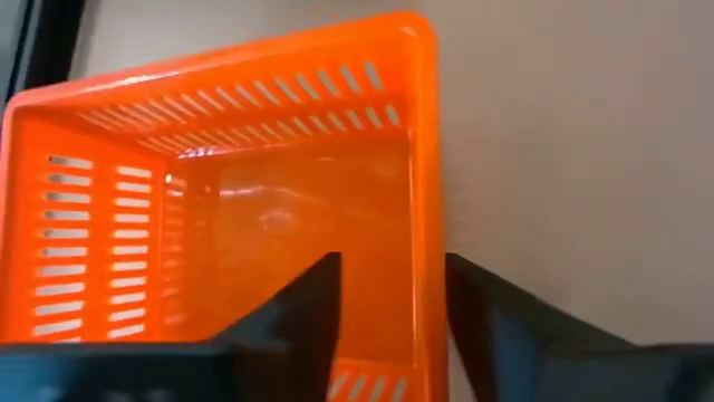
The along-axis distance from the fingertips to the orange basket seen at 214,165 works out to 8.5 centimetres.
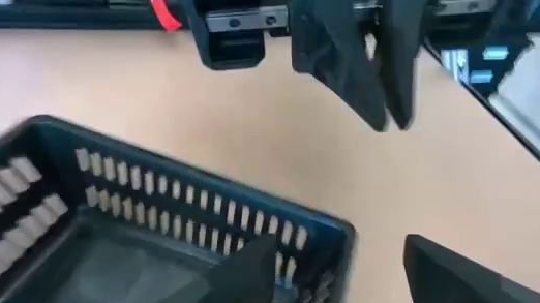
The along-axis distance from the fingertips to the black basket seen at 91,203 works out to 9.8 centimetres.
